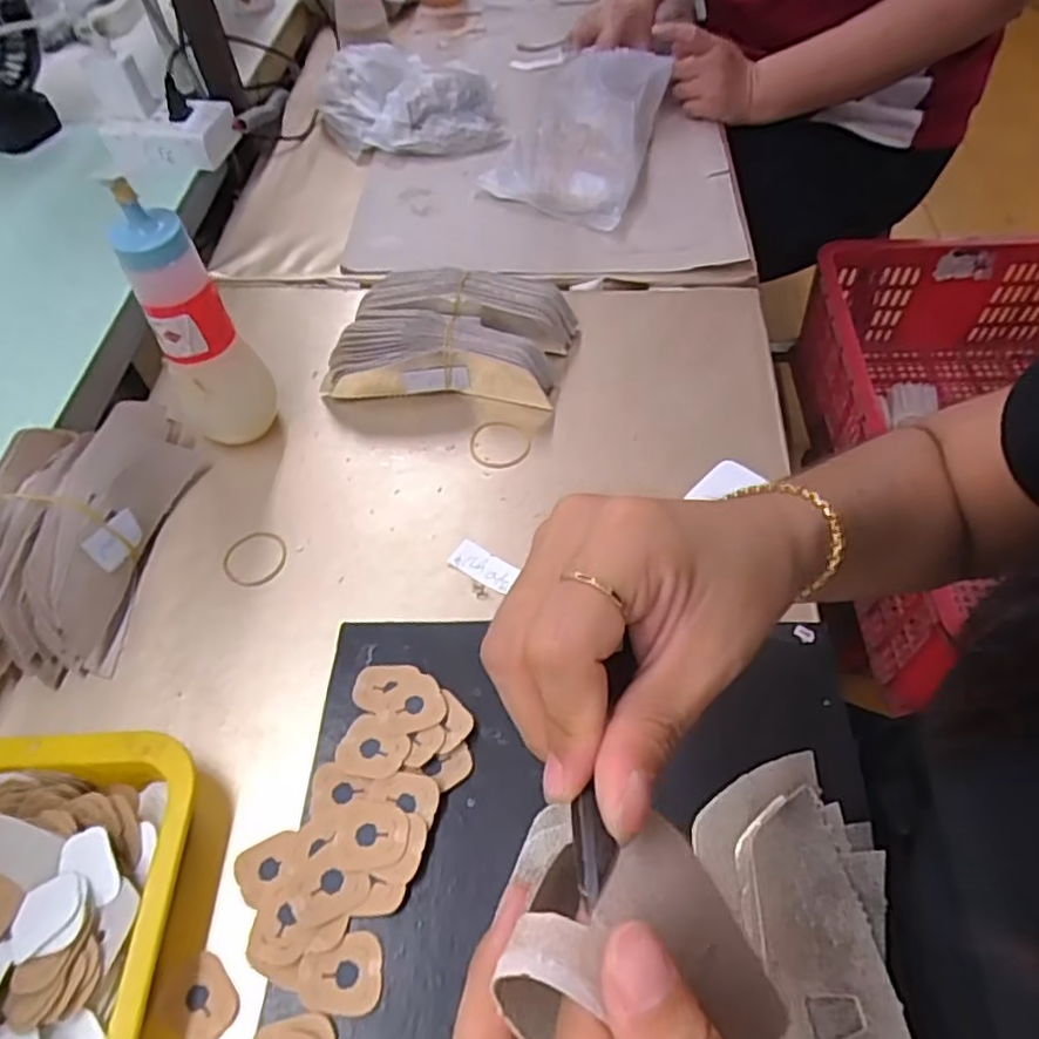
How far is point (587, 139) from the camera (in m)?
0.72
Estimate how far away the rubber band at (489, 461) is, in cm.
57.0
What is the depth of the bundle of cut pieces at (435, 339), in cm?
60.1
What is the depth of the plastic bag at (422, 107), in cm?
81.7
